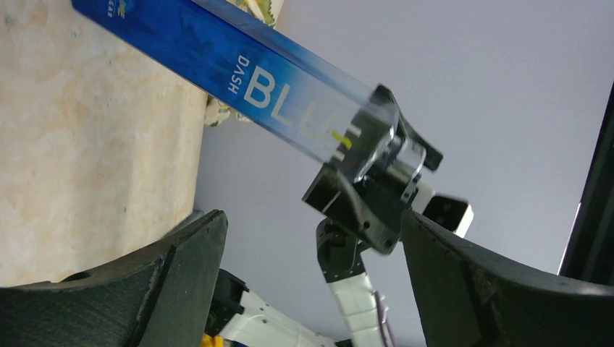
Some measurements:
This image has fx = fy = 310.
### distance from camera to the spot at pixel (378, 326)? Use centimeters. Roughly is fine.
46 cm

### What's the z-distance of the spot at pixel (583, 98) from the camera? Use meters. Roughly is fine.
0.75 m

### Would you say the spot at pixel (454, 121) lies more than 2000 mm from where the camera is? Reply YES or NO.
NO

